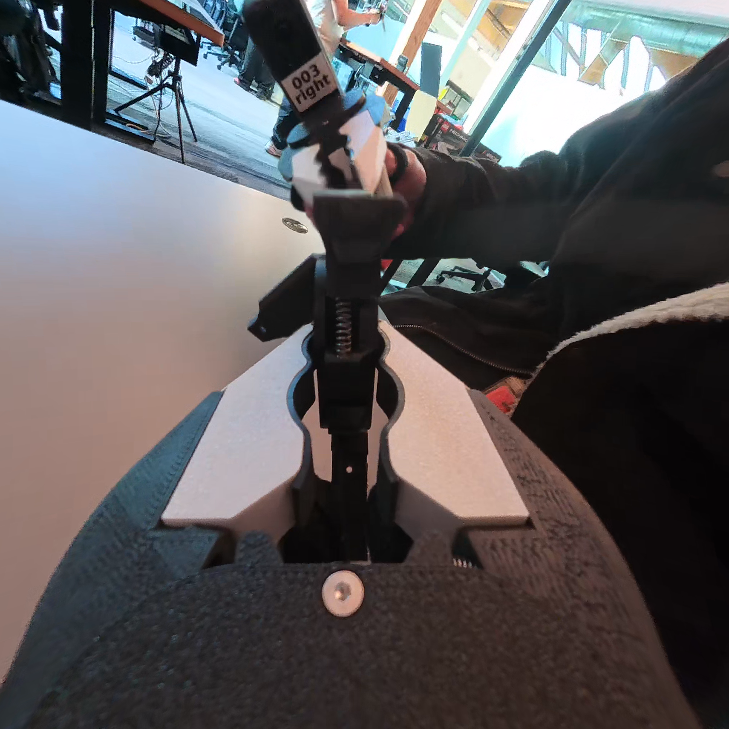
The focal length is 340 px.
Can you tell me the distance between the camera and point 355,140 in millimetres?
213

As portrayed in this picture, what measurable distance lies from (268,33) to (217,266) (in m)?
0.166

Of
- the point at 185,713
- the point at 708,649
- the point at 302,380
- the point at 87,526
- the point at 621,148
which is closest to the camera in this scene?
the point at 185,713

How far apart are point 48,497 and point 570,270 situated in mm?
448

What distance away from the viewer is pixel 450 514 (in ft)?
0.216

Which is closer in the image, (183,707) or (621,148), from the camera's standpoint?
(183,707)

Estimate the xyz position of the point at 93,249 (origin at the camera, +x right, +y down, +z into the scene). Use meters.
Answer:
(-0.181, -0.077, 0.218)

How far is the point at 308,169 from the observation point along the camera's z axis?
22.4 cm

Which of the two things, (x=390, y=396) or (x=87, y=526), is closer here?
(x=87, y=526)

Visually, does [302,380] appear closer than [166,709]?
No

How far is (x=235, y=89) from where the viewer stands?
13.952 feet

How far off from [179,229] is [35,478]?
0.745 feet

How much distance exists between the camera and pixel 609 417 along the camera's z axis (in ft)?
1.032

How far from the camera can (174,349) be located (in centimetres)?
19.6

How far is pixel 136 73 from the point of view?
8.774 feet

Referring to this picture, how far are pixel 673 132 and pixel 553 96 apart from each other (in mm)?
4587

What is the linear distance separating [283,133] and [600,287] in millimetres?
3257

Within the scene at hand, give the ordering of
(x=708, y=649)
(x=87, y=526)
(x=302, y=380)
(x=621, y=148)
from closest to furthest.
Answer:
(x=87, y=526) < (x=302, y=380) < (x=708, y=649) < (x=621, y=148)

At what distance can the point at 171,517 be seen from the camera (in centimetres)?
6.3

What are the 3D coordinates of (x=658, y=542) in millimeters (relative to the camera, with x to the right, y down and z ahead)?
(230, 138, 285)

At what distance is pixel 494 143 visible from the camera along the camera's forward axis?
4.061 metres

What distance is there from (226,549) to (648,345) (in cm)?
33.9

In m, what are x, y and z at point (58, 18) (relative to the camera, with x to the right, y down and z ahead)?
(-1.910, -2.160, 1.984)
